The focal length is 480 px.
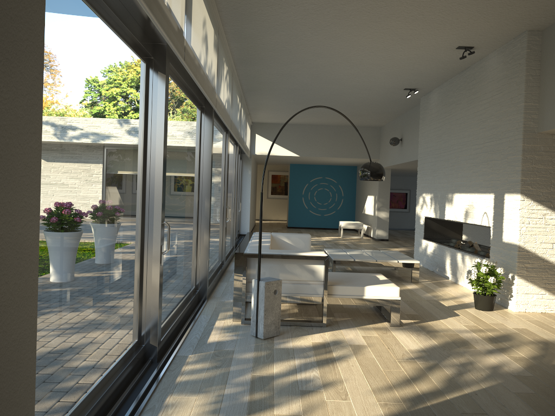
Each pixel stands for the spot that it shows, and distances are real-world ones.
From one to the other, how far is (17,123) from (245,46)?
204 inches

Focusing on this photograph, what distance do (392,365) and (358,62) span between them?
177 inches

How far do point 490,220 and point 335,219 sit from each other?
10.5m

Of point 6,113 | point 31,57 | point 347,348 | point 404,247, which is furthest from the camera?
point 404,247

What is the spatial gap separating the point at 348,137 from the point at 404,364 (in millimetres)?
9898

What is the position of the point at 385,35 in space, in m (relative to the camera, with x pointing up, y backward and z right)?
(1.91, -5.51, 1.23)

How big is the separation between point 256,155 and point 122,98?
10.2m

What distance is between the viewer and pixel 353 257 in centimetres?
701

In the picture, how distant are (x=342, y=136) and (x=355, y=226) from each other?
8.34ft

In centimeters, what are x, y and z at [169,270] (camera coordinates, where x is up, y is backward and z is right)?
(-56, -389, -87)

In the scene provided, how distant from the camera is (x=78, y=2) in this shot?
7.07ft

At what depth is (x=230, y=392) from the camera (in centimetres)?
287

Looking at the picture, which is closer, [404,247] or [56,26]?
[56,26]

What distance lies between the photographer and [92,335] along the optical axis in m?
2.47

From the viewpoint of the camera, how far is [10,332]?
1265 millimetres

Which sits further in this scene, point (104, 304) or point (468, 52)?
point (468, 52)

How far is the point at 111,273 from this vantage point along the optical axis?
8.99 ft

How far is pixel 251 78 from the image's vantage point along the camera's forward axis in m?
7.86

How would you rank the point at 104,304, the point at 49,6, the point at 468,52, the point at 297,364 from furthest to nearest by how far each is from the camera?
1. the point at 468,52
2. the point at 297,364
3. the point at 104,304
4. the point at 49,6

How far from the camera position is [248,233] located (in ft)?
21.4

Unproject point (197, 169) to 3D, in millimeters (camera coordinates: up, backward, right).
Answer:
(341, -5121, -852)

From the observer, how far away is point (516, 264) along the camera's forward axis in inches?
206

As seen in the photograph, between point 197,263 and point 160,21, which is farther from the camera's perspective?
point 197,263
